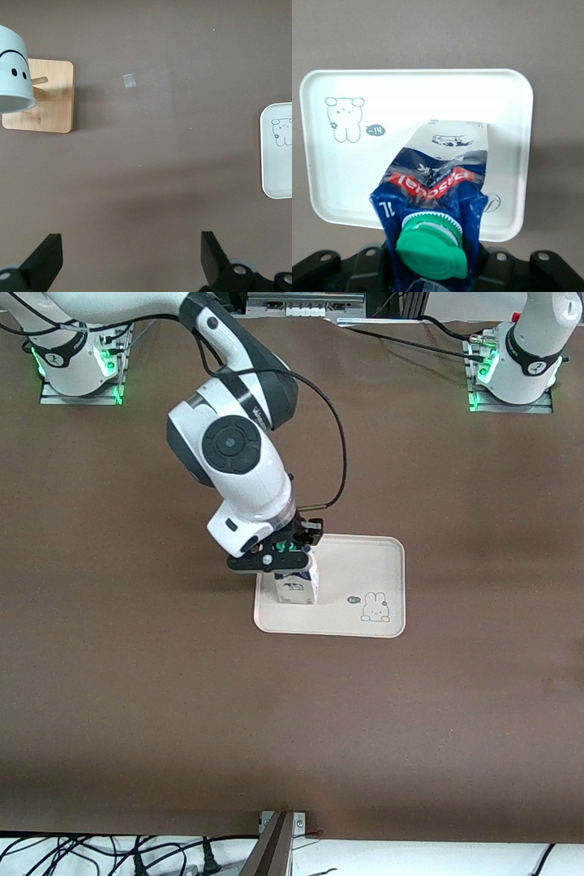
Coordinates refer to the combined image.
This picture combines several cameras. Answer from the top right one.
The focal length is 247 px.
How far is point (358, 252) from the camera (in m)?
0.115
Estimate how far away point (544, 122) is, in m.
0.298
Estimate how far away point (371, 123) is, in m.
0.337
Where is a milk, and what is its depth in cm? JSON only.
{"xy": [437, 201], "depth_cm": 12.6}
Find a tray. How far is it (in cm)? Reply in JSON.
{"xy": [500, 106], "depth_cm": 29.7}
